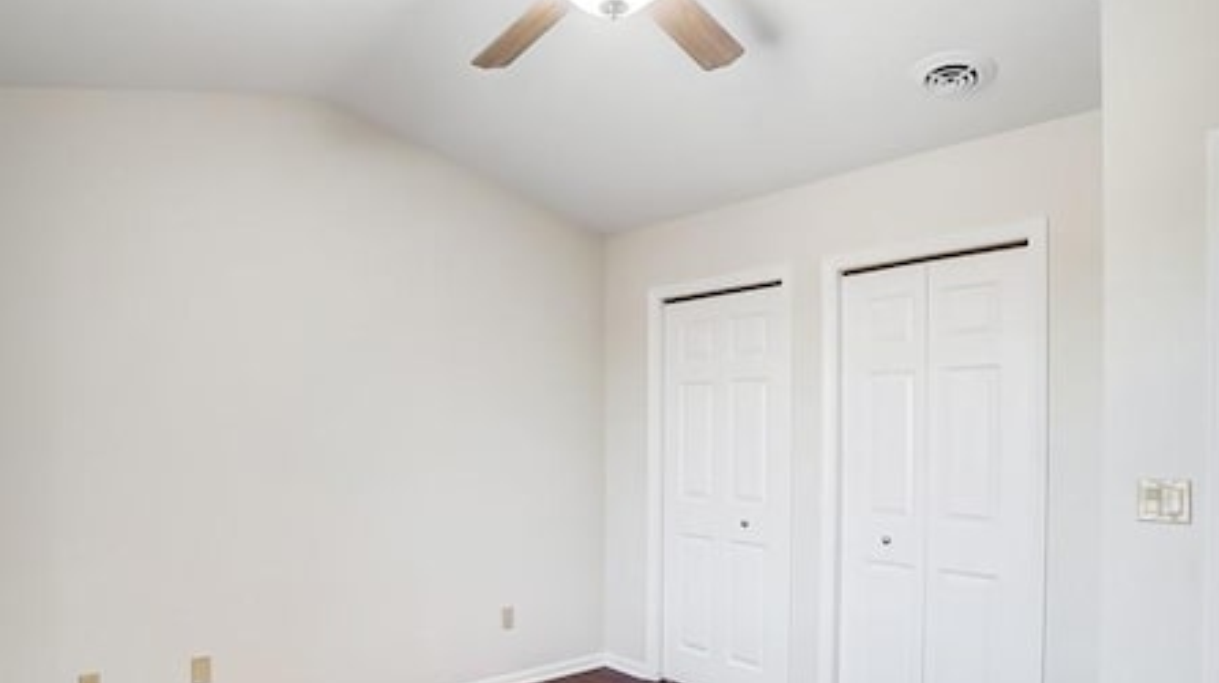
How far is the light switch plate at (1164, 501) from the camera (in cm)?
210.9
